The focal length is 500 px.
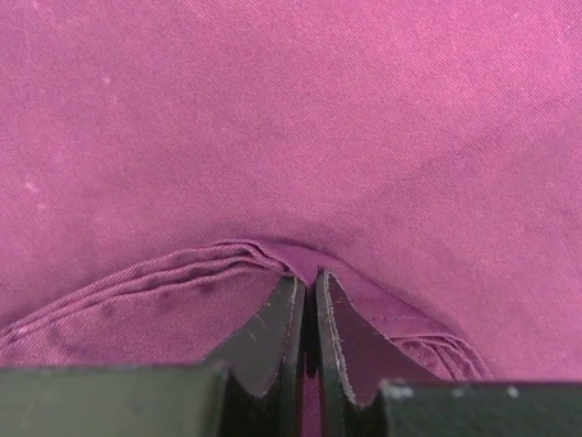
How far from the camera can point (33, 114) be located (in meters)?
0.147

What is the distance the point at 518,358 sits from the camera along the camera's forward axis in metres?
0.159

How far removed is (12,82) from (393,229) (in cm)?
11.9

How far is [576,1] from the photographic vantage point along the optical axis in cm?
14.4

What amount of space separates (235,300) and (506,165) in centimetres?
9.2

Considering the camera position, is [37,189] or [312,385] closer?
[312,385]

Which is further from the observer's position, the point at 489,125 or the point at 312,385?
the point at 489,125

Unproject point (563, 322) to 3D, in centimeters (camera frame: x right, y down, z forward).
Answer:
(8.9, 3.4, 15.8)

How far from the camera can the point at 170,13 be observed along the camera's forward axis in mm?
143

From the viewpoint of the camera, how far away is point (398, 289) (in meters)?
0.155

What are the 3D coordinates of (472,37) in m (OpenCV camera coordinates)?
(0.053, -0.053, 0.145)

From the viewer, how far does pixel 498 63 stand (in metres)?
0.146

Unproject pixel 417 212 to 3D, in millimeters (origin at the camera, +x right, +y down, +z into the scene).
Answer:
(39, -2, 152)

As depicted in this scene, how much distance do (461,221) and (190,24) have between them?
9.9cm

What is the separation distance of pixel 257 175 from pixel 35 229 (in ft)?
0.222

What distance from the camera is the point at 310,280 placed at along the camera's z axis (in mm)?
143

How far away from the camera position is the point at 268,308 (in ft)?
0.365

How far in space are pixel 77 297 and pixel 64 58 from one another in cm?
6.9

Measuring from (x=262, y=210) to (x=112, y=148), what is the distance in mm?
47

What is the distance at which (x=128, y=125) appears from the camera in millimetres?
147

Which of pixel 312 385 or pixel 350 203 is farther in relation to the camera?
pixel 350 203
